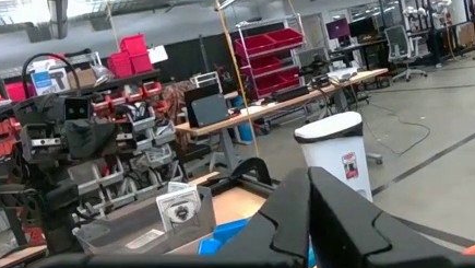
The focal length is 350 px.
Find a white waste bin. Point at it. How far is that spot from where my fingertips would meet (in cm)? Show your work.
Where the fingertips would meet: pixel (304, 180), depth ≈ 10.9 cm
White waste bin: pixel (330, 138), depth ≈ 218.9 cm
Ahead = object depth - fingertip depth = 218.9 - 10.9 = 208.0 cm
Right of the fingertips ≈ 36.0 cm
Down from the fingertips ≈ 9.2 cm
Distance = sqrt(ahead^2 + right^2 + down^2) = sqrt(208.0^2 + 36.0^2 + 9.2^2) = 211.3 cm
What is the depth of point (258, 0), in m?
5.469
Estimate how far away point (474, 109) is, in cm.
373.4
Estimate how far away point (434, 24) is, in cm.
541.6
